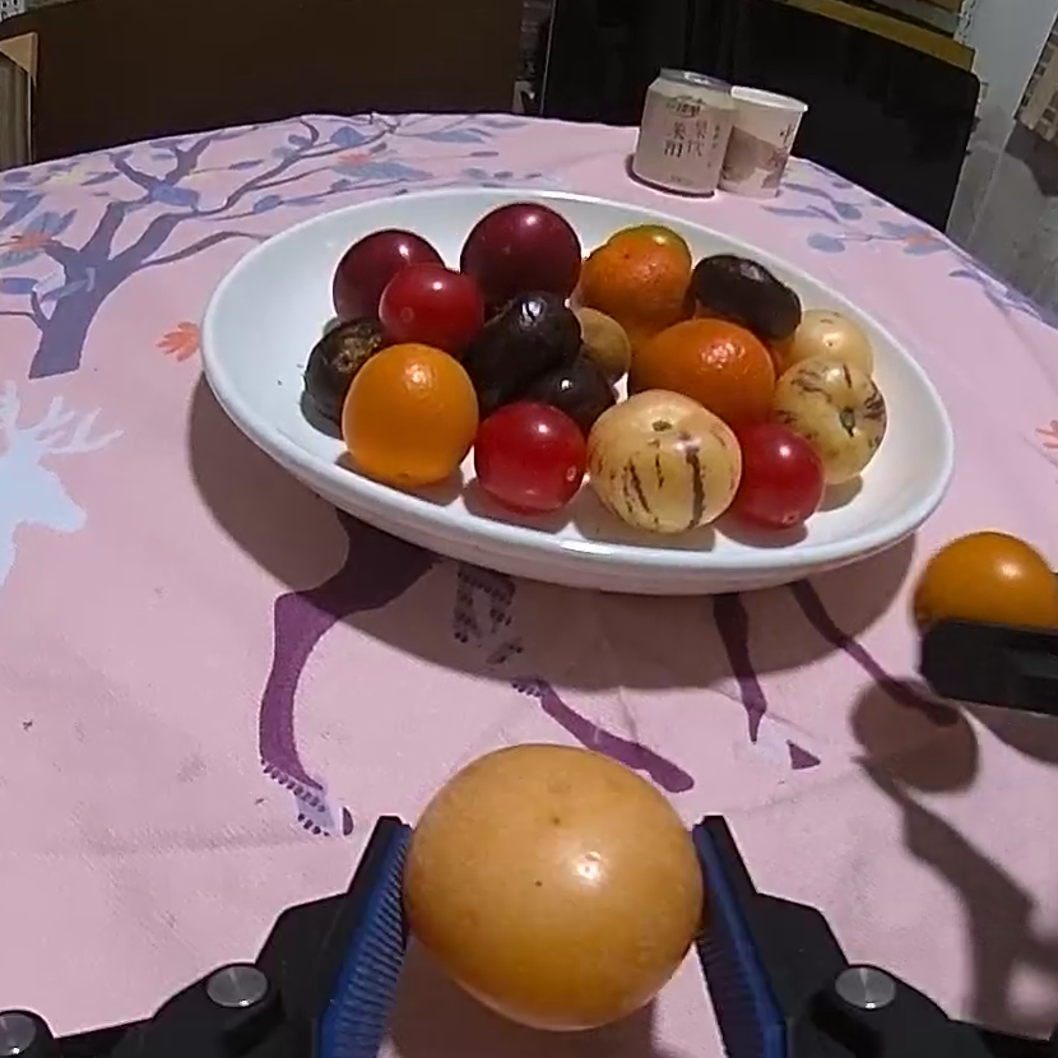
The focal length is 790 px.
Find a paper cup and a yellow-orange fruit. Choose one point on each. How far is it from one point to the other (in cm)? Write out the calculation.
Paper cup: at (768, 142), depth ≈ 48.6 cm
Yellow-orange fruit: at (555, 885), depth ≈ 10.0 cm
Gap in the image plane ≈ 44.3 cm
Depth gap = 48.6 - 10.0 = 38.6 cm
Distance = sqrt(gap in the image plane^2 + depth gap^2) = sqrt(44.3^2 + 38.6^2) = 58.8 cm
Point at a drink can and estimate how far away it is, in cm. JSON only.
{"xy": [685, 129], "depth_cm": 45.7}
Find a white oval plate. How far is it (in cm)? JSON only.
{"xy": [255, 343], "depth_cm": 22.8}
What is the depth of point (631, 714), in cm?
18.1
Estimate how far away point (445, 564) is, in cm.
20.2
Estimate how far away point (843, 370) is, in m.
0.22
